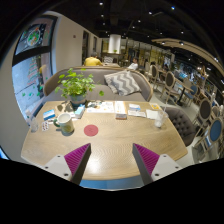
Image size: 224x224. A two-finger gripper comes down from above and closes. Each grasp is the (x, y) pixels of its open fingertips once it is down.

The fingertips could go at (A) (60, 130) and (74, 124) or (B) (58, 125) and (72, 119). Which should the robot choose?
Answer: B

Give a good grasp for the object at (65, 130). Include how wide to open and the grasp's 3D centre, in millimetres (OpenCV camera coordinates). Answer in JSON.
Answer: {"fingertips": [[58, 124], [72, 118]], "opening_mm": 90, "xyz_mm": [-270, 57, 453]}

